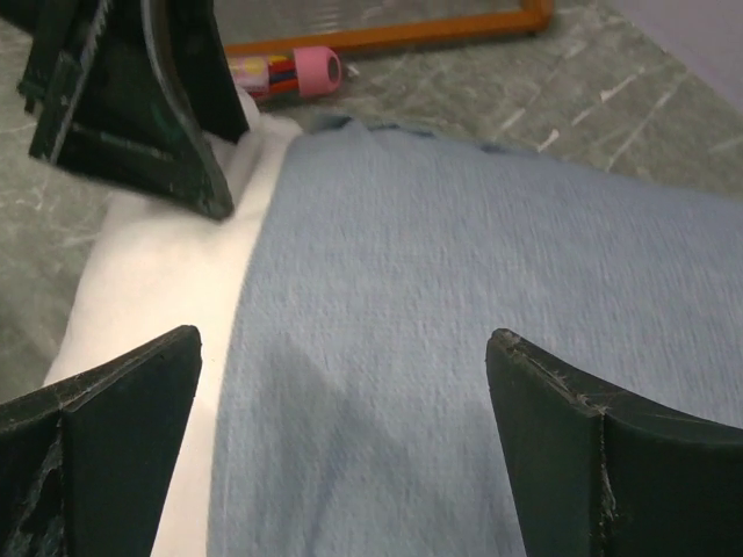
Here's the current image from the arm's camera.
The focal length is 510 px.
Q: Is the white pillow at (167, 263) positioned less than 20 centimeters from the arm's fingertips? (yes/no)
A: yes
